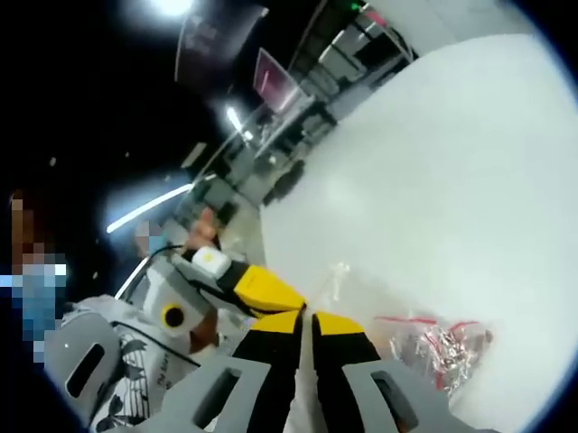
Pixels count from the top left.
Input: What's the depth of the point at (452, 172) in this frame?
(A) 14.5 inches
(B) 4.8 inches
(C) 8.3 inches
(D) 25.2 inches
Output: B
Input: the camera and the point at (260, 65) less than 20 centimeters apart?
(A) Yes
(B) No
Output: B
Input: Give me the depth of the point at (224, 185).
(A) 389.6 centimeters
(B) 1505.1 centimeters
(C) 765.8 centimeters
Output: A
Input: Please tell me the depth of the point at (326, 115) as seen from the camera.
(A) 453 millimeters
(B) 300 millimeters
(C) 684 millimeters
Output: C
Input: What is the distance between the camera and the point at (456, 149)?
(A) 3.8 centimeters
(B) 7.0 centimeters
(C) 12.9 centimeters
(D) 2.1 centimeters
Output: C
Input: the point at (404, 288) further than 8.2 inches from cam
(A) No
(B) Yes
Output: A
